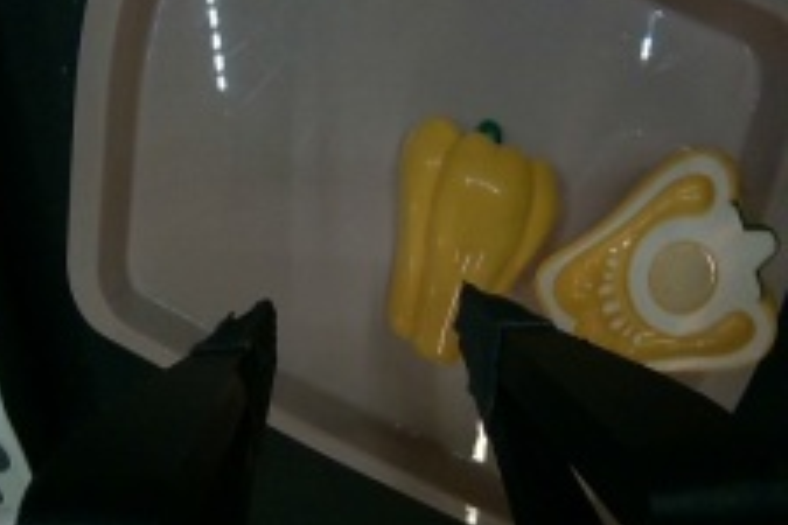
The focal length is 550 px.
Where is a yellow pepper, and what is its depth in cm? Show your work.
Location: (474, 211)
Opposite edges: (398, 237), (537, 249)
Span in the image = √((537 − 398)² + (249 − 237)²) = 140 px
Actual span ≈ 4.6 cm
Distance from the camera = focal length × actual span ÷ span in the image = 550 × 4.6 ÷ 140 = 18.1 cm
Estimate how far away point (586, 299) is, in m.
0.18
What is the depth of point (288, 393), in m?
0.22
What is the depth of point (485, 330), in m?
0.13
